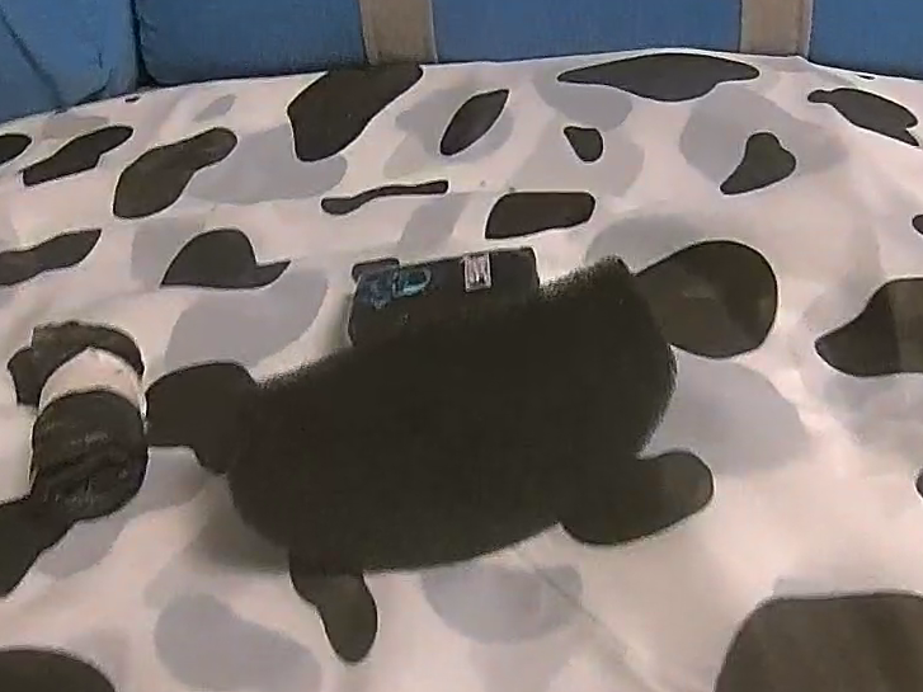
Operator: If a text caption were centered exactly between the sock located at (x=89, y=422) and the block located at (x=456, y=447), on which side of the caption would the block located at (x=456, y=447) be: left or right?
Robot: Right
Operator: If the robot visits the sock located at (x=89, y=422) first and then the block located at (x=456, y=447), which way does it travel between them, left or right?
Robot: Right
